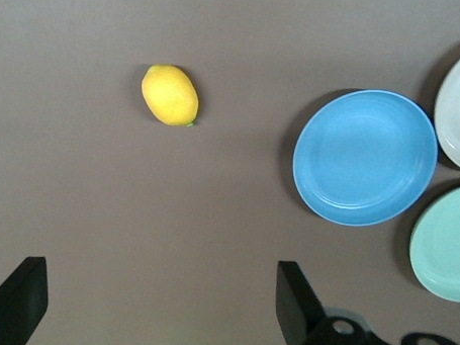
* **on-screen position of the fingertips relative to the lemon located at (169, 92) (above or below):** below
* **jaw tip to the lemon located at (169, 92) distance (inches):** 13
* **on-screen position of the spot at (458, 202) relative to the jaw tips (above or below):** above
